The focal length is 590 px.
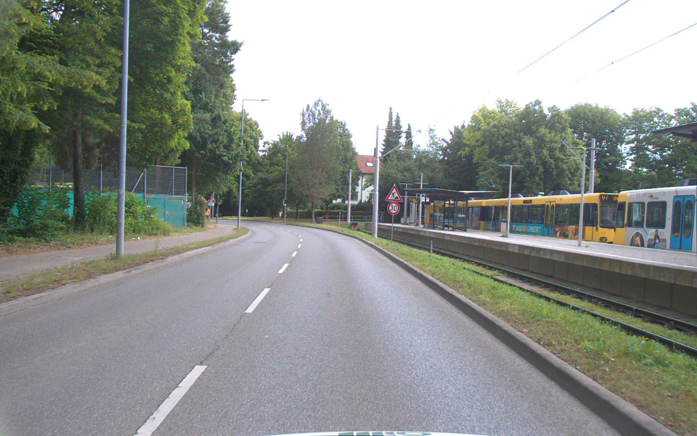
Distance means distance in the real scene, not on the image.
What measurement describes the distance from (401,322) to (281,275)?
6518 millimetres

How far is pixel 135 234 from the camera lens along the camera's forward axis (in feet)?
85.1

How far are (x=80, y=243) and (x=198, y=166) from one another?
22.2 metres

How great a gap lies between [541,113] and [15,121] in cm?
6321

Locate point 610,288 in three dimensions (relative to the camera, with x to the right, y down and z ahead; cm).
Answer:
(784, 216, 1792)

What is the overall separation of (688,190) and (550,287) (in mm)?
9628

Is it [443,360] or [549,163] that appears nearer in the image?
[443,360]

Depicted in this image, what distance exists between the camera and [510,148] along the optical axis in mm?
65880

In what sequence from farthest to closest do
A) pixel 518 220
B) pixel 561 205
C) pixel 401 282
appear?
pixel 518 220 > pixel 561 205 > pixel 401 282

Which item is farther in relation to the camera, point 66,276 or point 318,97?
point 318,97

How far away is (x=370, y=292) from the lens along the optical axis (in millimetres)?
11496

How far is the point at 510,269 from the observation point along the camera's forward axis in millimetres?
22764

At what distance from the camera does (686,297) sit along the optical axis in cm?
1433

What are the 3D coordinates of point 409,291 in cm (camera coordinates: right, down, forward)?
(110, 146, 1166)

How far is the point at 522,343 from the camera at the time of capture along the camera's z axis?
6591mm

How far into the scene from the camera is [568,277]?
68.2 feet

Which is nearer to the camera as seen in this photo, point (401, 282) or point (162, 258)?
point (401, 282)

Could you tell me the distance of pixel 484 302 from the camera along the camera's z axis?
923cm

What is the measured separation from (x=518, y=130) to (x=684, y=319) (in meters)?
56.7

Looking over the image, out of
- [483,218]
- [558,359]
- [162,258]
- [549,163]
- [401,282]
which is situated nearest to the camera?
[558,359]

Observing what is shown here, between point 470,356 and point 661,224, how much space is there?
23.1 meters

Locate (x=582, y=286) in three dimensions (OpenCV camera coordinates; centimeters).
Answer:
(740, 220, 1898)

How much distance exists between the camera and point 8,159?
19.1 metres
